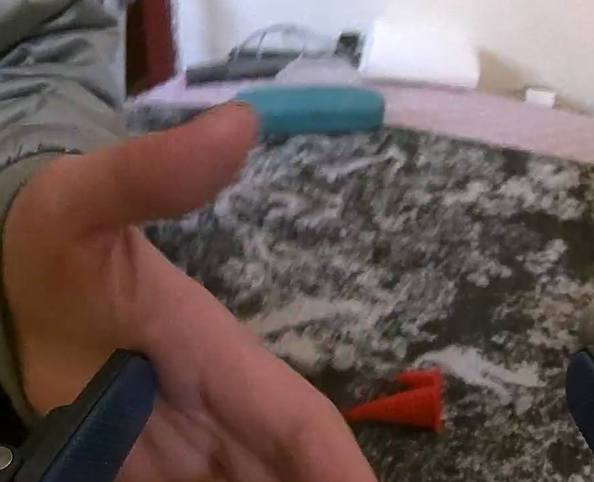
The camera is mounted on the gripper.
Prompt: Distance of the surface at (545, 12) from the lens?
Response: The surface at (545, 12) sits about 50.4 cm away.

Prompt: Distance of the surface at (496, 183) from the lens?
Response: The surface at (496, 183) sits about 34.8 cm away.

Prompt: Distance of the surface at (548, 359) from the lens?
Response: The surface at (548, 359) sits about 21.6 cm away.

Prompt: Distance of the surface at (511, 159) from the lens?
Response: The surface at (511, 159) sits about 37.7 cm away.

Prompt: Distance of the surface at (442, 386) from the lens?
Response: The surface at (442, 386) sits about 20.9 cm away.

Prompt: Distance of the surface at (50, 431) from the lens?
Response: The surface at (50, 431) sits about 7.4 cm away.

